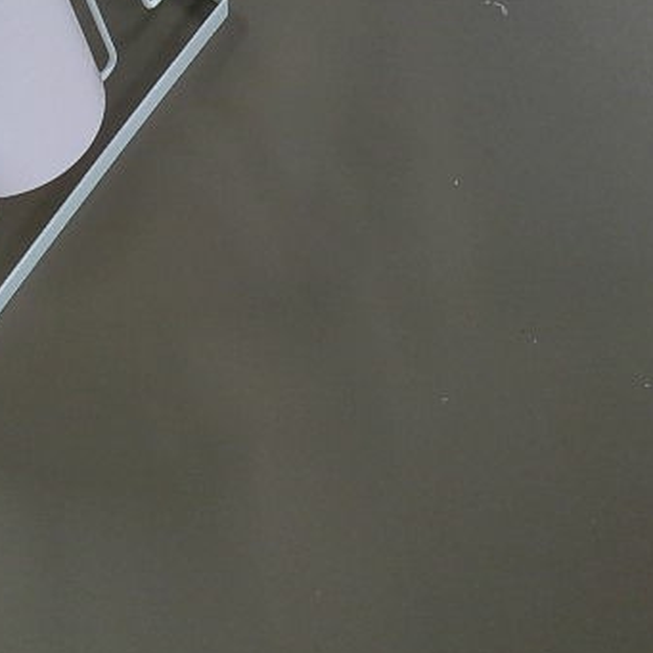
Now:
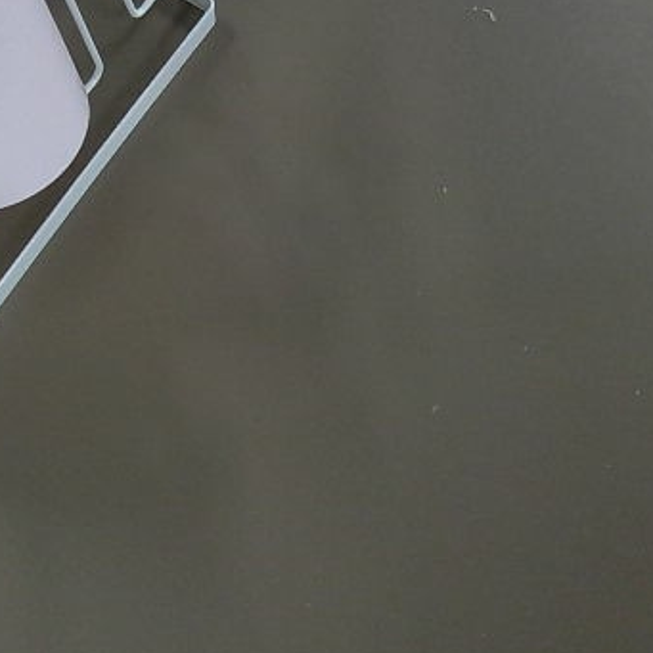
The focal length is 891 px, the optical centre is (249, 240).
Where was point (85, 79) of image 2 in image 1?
[100, 67]
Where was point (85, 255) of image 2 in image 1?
[97, 243]
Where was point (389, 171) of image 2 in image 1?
[401, 162]
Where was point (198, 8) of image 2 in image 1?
[211, 0]
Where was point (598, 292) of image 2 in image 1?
[608, 284]
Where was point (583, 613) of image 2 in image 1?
[590, 603]
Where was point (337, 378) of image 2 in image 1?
[348, 367]
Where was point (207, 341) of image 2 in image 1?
[219, 330]
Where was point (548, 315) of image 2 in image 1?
[558, 307]
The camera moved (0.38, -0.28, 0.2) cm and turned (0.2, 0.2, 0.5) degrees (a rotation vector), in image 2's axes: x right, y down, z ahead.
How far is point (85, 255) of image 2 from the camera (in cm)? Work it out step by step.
In image 1: (97, 243)
Lens distortion: small
With the camera's turn undone = (97, 243) rotated by (-0.2, -0.2, -0.5) degrees = (94, 247)
Parallax in x = 94 − 85 = 9 px, too small to triangulate
Depth ≈ 37.8 cm
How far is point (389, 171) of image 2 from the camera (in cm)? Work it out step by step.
In image 1: (401, 162)
Lens distortion: small
With the camera's turn undone = (401, 162) rotated by (-0.2, -0.2, -0.5) degrees = (397, 164)
Parallax in x = 397 − 389 = 8 px, too small to triangulate
Depth ≈ 39.0 cm
